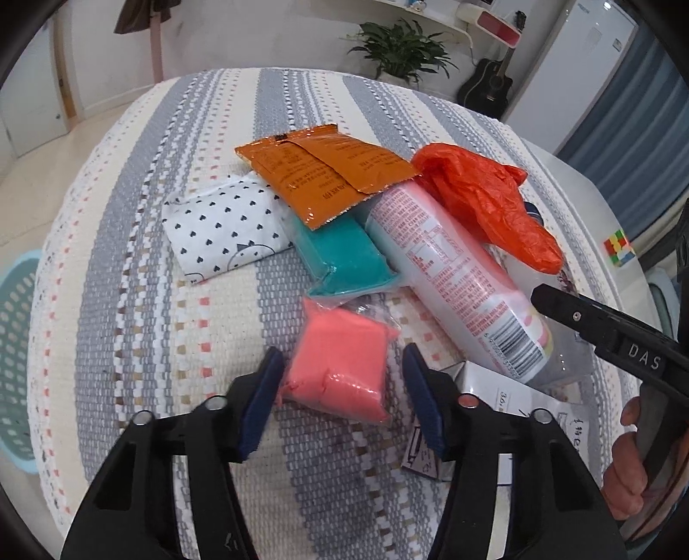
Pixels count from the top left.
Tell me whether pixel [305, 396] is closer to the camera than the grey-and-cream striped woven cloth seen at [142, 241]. Yes.
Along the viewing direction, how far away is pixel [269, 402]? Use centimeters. 8.9
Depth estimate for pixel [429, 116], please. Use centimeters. 30.9
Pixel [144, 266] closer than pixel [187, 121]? Yes.
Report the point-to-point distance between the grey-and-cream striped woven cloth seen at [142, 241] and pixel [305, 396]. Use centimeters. 13.8
